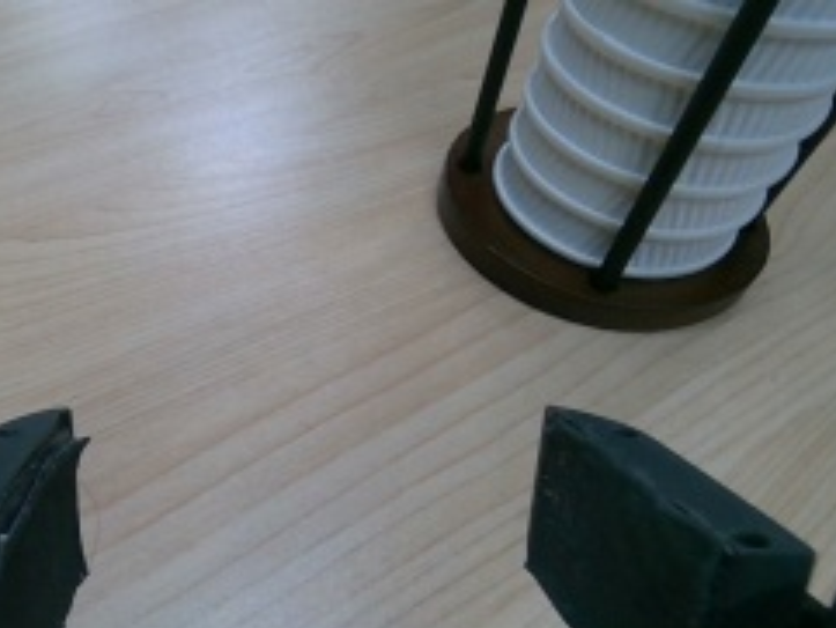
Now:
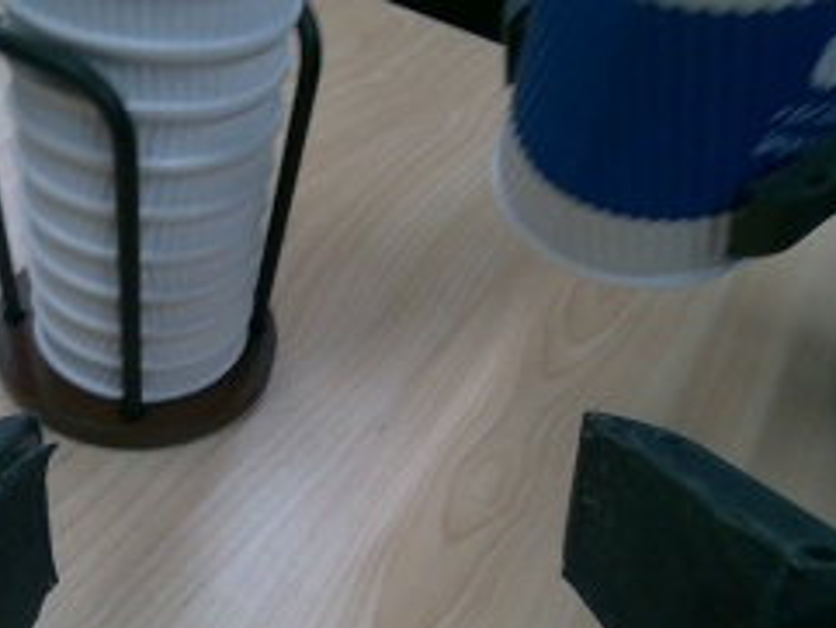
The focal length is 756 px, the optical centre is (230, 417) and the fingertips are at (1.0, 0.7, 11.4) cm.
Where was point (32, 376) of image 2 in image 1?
[489, 226]
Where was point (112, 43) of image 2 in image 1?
out of view
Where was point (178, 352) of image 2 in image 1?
[688, 220]
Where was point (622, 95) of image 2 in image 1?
out of view
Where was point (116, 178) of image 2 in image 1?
out of view
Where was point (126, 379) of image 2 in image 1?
[614, 243]
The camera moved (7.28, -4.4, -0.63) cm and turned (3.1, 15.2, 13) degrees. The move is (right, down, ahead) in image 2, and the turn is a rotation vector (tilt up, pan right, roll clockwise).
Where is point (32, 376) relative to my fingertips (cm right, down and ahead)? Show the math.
In image 1: (489, 226)
Lens distortion: small
Corrected for the turn = (489, 226) rotated by (-3.1, -15.2, -13) degrees = (237, 248)
Disparity in x = 237 - 32 = 205 px
Pixels from centre = 237 - 230 = 7 px
Depth = (focal length × move right - pixels from centre × move ahead) / disparity = (756 × 7.28 - 7 × (-0.63)) / 205 = (5503.68 - (-4.41)) / 205 = 5508.09 / 205 = 26.9 cm
Right of the camera = (x - centre x) × depth / focal length = (32 - 230) × 26.9 / 756 = -7.0 cm
Down from the camera = (y - centre y) × depth / focal length = (376 - 417) × 26.9 / 756 = -1.5 cm
From the fingertips = (right, down, depth) - fingertips = (-7.0, -1.5, 26.9) - (1.0, 0.7, 11.4) = (-8.0, -2.2, 15.5) cm
Between the fingers? no
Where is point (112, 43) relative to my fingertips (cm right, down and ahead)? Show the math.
In image 1: out of view, so can't triangulate
Depth ≈ 16.8 cm
Right of the camera = (x - centre x) × depth / focal length = (112 - 230) × 16.8 / 756 = -2.6 cm
Down from the camera = (y - centre y) × depth / focal length = (43 - 417) × 16.8 / 756 = -8.3 cm
From the fingertips = (right, down, depth) - fingertips = (-2.6, -8.3, 16.8) - (1.0, 0.7, 11.4) = (-3.6, -9.0, 5.4) cm
Between the fingers? no
